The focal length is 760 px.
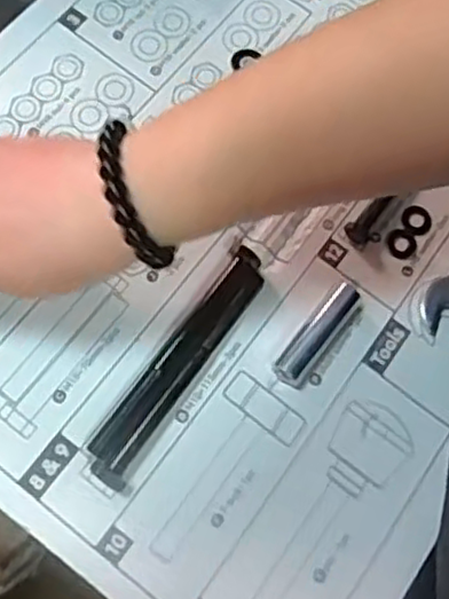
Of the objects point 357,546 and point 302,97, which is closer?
point 302,97

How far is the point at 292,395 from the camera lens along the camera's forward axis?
0.376 meters

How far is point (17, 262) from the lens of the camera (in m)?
0.312

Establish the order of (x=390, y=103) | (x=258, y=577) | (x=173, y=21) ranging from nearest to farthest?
1. (x=390, y=103)
2. (x=258, y=577)
3. (x=173, y=21)

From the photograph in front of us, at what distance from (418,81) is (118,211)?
0.123 meters

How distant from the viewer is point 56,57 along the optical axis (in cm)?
41.2

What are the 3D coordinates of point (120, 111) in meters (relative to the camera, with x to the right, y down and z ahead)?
(-0.056, -0.103, 0.407)

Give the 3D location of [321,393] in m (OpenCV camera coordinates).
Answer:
(0.048, 0.044, 0.377)

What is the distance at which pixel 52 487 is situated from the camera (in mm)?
360

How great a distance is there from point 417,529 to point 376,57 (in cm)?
21.7

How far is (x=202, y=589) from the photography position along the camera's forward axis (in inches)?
14.02

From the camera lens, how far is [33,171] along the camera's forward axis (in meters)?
0.312

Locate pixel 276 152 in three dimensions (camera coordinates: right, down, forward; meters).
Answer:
(0.020, -0.057, 0.287)

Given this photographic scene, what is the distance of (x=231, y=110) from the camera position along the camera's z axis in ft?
0.948

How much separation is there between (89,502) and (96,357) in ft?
0.213

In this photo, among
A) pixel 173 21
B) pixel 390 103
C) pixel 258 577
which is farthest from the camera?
pixel 173 21

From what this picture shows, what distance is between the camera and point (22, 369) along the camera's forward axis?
0.372 metres

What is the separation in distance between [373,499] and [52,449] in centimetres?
15.1

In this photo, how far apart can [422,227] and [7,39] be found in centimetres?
25.1

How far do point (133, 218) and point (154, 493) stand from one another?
137 mm

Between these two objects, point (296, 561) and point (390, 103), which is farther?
point (296, 561)

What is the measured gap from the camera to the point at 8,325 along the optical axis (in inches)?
14.79
